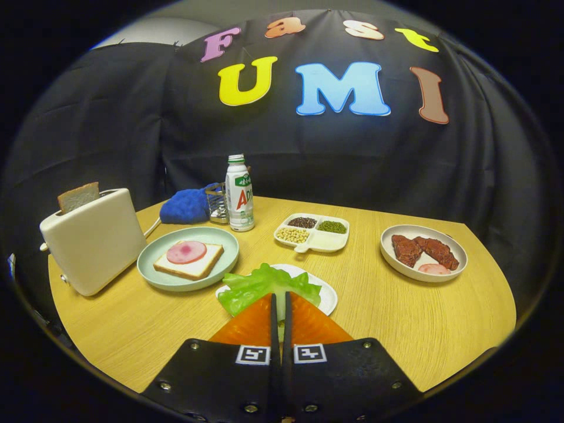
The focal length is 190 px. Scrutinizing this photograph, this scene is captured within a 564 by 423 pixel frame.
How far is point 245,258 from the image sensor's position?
1.128 ft

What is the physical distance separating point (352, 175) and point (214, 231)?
501 mm

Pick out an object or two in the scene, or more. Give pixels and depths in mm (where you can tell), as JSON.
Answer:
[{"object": "counter", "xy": [400, 329], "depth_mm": 155}, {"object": "white tray", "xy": [328, 296], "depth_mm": 233}, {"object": "slice", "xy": [78, 197]}, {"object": "leafy greens", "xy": [259, 285]}, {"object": "plate", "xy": [154, 267], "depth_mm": 266}]

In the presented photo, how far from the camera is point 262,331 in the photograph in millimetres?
83

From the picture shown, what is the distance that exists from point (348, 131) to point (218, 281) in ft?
2.074

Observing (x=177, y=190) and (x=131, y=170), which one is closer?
(x=131, y=170)

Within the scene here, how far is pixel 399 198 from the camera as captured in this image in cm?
59.2

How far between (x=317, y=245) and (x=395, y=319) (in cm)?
21.5

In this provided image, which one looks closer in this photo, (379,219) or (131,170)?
(379,219)

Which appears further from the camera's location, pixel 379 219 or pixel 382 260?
pixel 379 219

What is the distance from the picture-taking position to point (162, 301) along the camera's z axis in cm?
21.2

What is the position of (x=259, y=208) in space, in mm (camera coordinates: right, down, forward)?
(-73, -12, 618)

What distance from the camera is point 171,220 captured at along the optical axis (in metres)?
0.492

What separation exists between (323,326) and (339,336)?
13 millimetres

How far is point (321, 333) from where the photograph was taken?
8.0 centimetres

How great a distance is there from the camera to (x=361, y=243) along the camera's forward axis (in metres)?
0.375

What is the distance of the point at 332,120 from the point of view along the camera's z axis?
0.590 metres

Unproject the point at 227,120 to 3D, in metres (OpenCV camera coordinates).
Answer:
(-0.241, -0.466, 0.744)
